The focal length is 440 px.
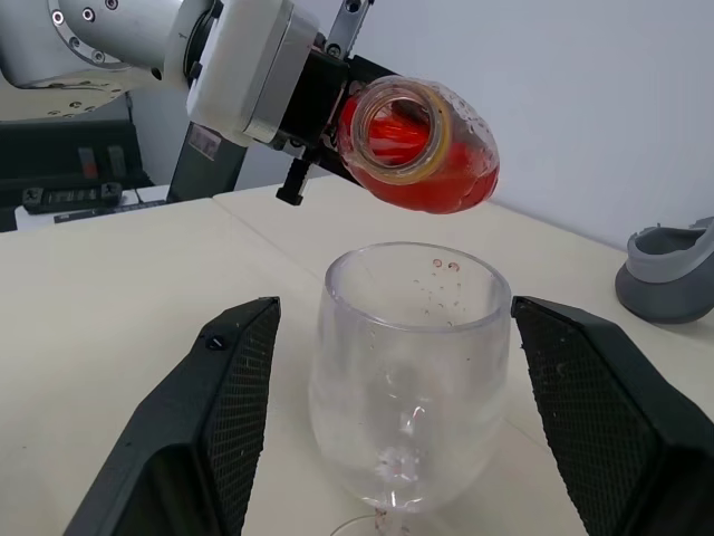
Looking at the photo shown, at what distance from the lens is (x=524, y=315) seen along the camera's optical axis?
0.10 metres

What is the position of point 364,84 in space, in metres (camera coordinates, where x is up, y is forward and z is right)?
(0.072, 0.169, 0.004)

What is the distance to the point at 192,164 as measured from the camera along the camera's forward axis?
3.115 ft

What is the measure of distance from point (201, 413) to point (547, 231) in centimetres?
67.6

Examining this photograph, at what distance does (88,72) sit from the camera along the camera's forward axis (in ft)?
0.65

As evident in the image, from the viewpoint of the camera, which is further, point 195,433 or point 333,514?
point 333,514

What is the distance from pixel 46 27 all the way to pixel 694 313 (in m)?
0.53

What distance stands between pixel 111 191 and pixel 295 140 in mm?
993

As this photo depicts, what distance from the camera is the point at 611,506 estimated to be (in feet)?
0.22

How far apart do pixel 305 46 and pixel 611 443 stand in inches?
5.32

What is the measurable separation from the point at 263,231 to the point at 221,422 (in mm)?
546

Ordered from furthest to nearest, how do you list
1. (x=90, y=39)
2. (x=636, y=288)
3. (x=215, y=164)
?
(x=215, y=164) > (x=636, y=288) > (x=90, y=39)

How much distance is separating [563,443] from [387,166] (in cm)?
10.0

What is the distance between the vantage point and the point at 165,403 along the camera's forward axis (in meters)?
0.06

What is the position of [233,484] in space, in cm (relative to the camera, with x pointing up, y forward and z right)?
(-3.3, 6.9, -1.9)

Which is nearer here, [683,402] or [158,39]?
[683,402]

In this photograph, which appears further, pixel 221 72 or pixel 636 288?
pixel 636 288

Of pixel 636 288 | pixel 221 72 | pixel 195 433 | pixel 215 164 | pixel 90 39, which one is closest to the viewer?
pixel 195 433

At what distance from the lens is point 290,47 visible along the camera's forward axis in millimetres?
139

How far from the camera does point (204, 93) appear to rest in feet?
0.46

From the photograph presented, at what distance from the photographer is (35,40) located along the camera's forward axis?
192 millimetres

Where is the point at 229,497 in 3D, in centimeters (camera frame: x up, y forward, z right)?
(-3.4, 6.7, -1.9)

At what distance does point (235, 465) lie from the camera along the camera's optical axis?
70mm
